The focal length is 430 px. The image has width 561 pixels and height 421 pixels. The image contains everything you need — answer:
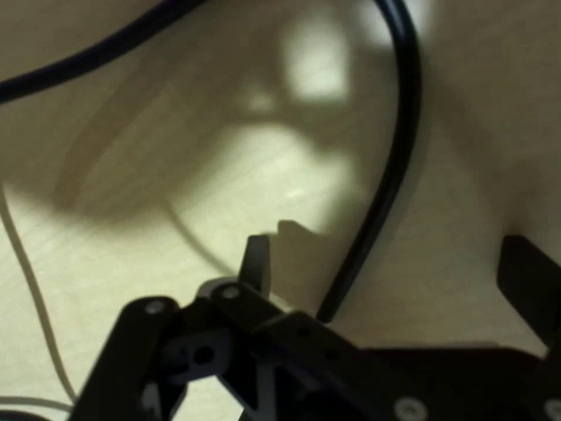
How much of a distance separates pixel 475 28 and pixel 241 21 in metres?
0.079

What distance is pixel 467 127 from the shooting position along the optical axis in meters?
0.139

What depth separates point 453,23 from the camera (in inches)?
5.10

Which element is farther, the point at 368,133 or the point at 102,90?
the point at 102,90

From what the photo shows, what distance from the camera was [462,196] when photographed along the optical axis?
0.149 meters

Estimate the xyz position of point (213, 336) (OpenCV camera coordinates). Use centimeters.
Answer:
(-1.7, 3.3, 11.3)

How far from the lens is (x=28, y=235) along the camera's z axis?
236 mm

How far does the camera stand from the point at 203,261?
20.4 centimetres

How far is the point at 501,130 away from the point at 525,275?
0.048 meters

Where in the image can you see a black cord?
(408, 100)

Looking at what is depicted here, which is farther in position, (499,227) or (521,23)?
(499,227)

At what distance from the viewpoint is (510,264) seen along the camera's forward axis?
0.480ft

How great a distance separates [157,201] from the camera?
199 millimetres

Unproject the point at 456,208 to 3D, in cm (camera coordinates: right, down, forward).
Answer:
(6.4, -0.1, 15.1)

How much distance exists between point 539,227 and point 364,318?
7.8cm

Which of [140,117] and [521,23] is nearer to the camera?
[521,23]

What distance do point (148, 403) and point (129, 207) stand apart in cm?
13.8

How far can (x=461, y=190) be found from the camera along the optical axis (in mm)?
148
